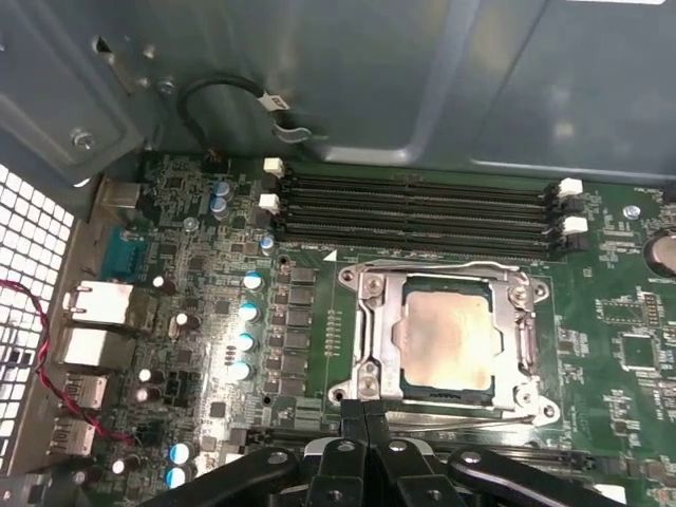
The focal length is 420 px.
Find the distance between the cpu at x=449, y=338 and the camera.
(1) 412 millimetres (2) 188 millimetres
2
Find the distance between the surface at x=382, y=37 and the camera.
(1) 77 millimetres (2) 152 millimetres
2
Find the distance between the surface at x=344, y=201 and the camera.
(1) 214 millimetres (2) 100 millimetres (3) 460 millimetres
1
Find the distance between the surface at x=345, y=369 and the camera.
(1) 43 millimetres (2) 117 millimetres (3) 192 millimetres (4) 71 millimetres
3
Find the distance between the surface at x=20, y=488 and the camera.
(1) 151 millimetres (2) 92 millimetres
1
